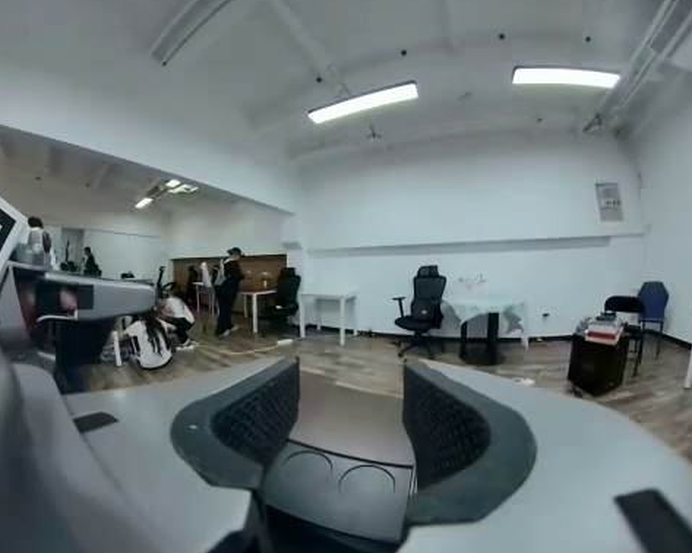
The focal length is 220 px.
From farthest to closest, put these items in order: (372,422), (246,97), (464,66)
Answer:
1. (246,97)
2. (464,66)
3. (372,422)

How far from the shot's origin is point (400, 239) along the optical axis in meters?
3.592

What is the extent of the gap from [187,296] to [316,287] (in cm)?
451.2

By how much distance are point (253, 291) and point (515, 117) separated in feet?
17.875

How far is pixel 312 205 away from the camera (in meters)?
4.282

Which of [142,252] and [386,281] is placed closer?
[386,281]

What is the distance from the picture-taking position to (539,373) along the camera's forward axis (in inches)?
75.92

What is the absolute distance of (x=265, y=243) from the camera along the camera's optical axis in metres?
4.792

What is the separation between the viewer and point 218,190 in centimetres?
267.6

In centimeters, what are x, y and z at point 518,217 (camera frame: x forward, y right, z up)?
(276.3, 260.3, 83.8)

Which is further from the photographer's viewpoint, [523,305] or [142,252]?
[142,252]

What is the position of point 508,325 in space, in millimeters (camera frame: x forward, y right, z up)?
(2861, 2391, -776)

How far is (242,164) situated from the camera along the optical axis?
290.4 centimetres

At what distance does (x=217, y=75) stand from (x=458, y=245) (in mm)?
4333

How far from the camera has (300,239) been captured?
4256mm

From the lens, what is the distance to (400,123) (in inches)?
119.80

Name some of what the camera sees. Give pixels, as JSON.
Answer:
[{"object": "box", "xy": [334, 484]}]

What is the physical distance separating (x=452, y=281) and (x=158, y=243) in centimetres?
860.5
